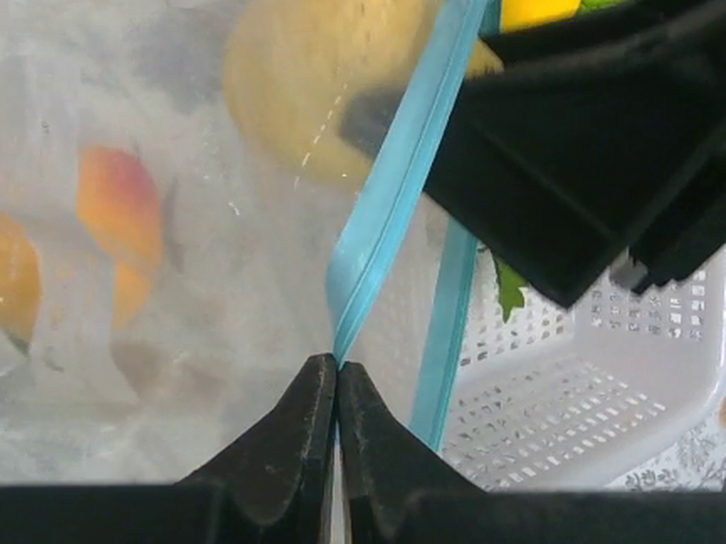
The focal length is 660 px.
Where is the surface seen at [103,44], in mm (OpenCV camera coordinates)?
(-120, -105, 303)

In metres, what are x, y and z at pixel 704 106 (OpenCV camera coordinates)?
(0.076, -0.037, 0.150)

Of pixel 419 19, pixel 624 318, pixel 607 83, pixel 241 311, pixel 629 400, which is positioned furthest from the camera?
pixel 624 318

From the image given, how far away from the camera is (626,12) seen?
0.200 m

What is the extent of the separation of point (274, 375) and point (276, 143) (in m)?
0.197

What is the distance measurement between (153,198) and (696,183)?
0.241 metres

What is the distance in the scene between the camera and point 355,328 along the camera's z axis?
137 millimetres

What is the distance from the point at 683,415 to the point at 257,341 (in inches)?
11.08

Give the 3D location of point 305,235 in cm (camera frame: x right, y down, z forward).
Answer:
(-3.1, -1.9, 35.0)

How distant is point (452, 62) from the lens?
0.169 metres

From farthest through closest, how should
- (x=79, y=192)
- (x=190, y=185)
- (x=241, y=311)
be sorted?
(x=241, y=311) > (x=190, y=185) > (x=79, y=192)

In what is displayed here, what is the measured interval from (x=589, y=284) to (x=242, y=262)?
0.213 metres

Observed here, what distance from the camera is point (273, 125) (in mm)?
198

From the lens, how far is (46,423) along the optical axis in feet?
1.005

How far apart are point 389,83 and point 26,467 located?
253mm

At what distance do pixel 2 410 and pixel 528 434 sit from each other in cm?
29.1

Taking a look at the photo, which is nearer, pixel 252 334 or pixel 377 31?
pixel 377 31

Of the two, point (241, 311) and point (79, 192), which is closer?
point (79, 192)

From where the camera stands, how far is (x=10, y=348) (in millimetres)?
293

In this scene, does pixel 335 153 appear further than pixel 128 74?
No

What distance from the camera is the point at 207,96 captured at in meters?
0.324

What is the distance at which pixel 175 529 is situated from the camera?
0.032m

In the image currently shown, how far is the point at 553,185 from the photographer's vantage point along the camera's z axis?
0.172m
